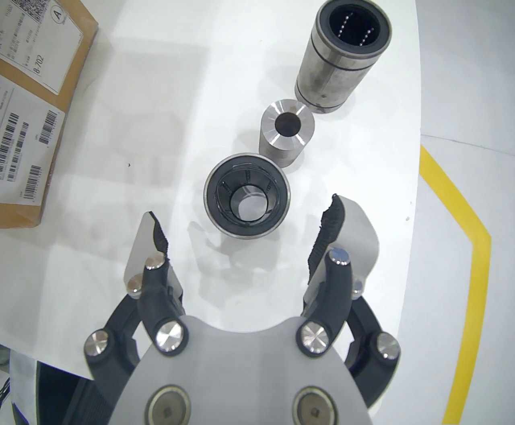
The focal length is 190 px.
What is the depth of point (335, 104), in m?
0.166
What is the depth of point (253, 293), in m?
0.174
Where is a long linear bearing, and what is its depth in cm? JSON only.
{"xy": [342, 61], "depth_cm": 11.7}
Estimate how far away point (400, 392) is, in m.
0.685
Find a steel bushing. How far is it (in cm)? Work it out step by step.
Position in the image: (286, 133)
Edge pixels: (262, 115), (306, 144)
Apparent span = √((306 − 262)² + (144 − 115)²) = 53 px
Actual span ≈ 3.7 cm
Depth = focal length × actual span ÷ apparent span = 190 × 3.7 ÷ 53 = 13.3 cm
